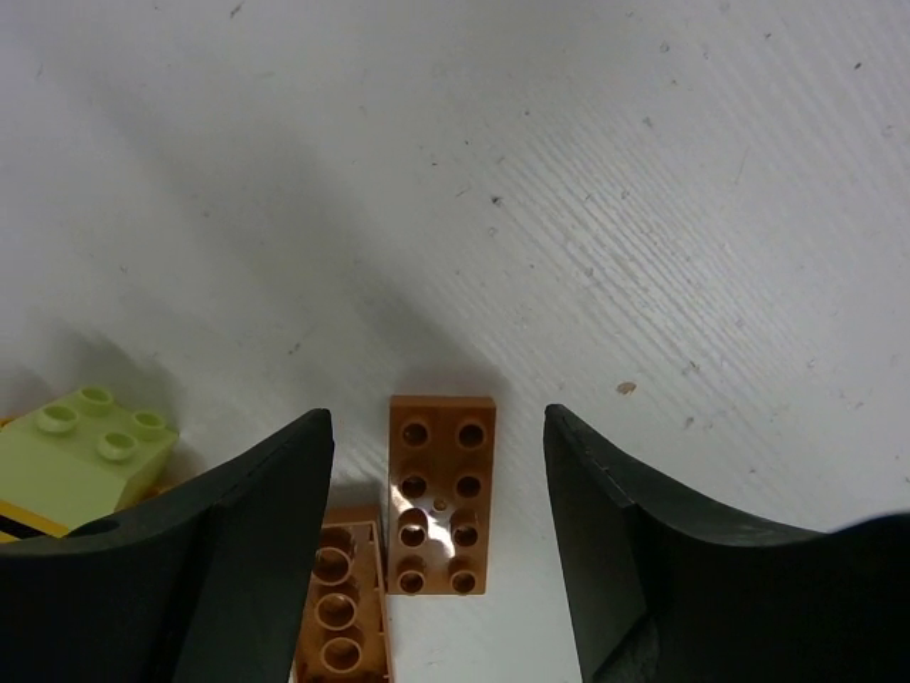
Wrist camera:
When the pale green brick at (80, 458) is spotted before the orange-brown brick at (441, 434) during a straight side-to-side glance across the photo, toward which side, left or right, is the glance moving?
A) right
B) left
A) right
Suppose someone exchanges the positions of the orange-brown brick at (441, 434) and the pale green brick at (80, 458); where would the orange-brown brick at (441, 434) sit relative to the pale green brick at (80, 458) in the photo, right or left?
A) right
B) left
B) left
